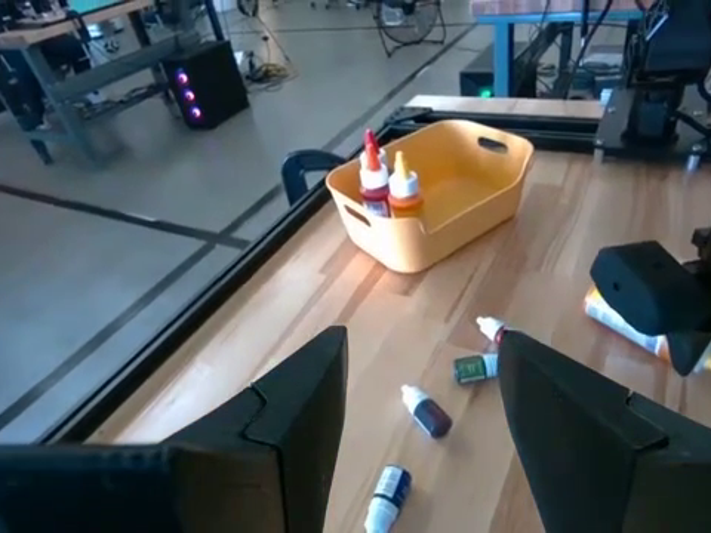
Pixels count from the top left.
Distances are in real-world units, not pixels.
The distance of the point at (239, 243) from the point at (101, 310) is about 0.61 m.
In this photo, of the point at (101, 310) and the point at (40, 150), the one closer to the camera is the point at (101, 310).
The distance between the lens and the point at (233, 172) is 2.80 m.
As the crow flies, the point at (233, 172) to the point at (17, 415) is 1.61 m.
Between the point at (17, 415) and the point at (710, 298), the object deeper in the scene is the point at (17, 415).
